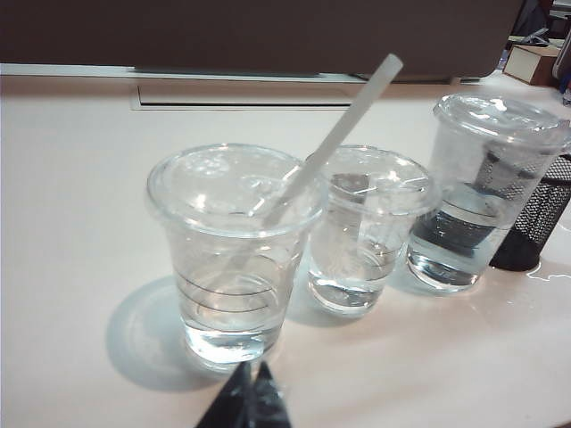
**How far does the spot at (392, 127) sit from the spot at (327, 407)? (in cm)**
50.8 cm

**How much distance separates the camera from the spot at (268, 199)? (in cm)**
21.4 cm

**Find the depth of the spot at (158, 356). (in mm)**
265 mm

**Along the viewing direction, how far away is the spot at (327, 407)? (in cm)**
25.1 cm

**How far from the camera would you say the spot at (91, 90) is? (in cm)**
62.8 cm

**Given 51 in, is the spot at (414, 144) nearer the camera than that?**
yes

